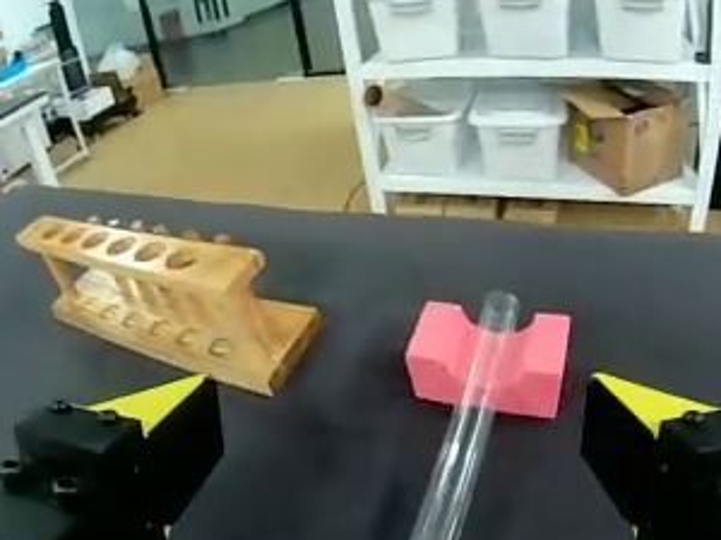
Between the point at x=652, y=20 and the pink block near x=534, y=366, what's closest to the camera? the pink block near x=534, y=366
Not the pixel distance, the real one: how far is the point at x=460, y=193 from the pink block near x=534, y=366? About 145.3 centimetres apart.
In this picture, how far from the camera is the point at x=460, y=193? The point at x=460, y=193 sits about 163.4 centimetres away.
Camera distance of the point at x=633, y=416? 7.9 centimetres.
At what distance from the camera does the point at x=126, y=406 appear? Its depth is about 9.1 centimetres.
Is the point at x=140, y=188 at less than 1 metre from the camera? nope
